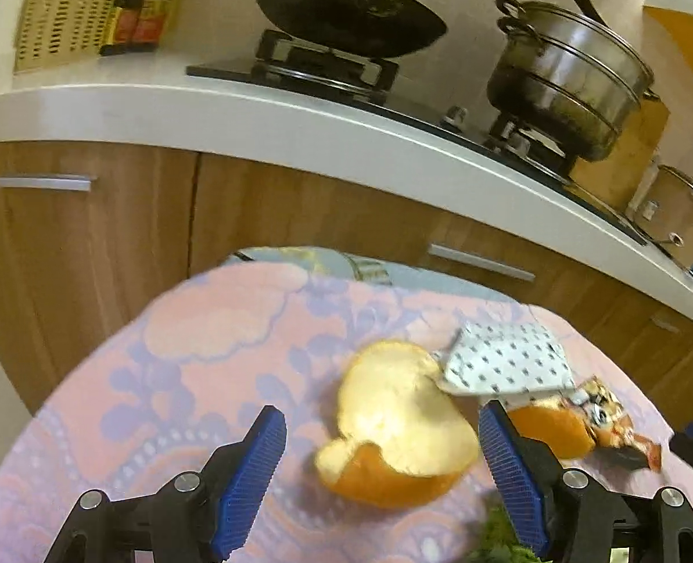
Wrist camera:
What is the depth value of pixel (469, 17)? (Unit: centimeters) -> 64.2
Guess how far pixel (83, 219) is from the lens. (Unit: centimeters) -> 28.4
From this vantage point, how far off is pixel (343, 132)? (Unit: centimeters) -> 26.6
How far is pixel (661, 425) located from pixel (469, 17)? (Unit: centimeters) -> 88.3
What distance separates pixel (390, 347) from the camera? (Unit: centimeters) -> 18.2
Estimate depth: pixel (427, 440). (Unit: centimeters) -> 17.1
